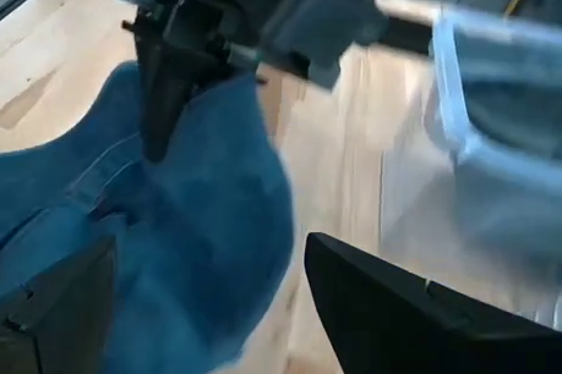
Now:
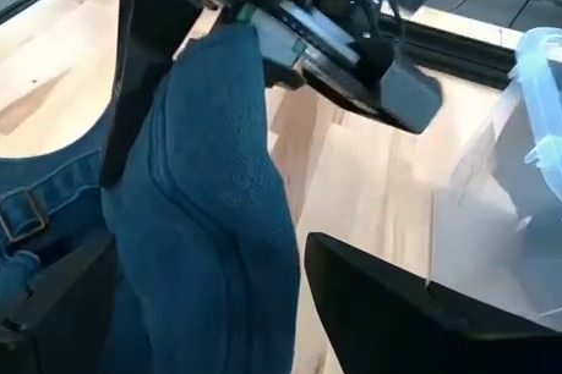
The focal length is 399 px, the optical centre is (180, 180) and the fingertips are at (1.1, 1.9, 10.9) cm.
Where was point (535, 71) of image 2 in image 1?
[443, 54]
